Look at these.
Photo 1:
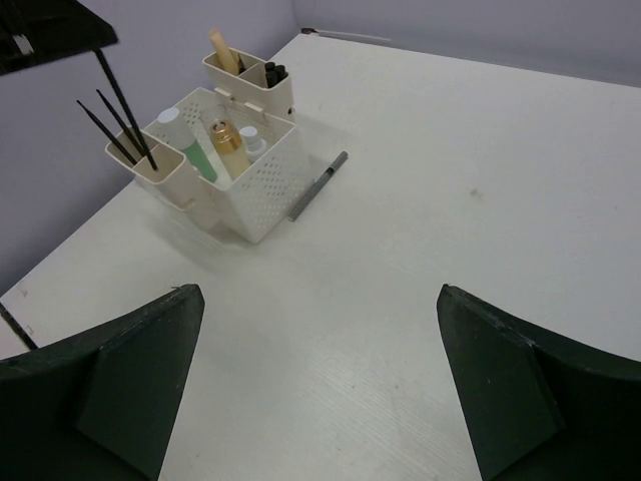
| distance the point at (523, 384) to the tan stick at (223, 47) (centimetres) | 51.7 |
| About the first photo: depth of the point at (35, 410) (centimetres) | 6.4 |
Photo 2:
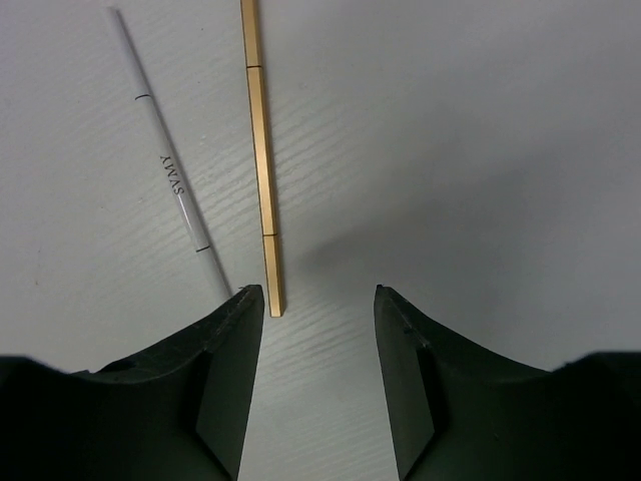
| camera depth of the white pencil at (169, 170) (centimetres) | 18.3 |
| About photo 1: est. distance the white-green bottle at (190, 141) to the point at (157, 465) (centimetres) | 46.3 |
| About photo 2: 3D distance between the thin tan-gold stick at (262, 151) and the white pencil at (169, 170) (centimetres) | 4.6 |
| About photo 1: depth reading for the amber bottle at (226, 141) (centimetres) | 48.4 |
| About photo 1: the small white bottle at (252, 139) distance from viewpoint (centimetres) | 45.0 |
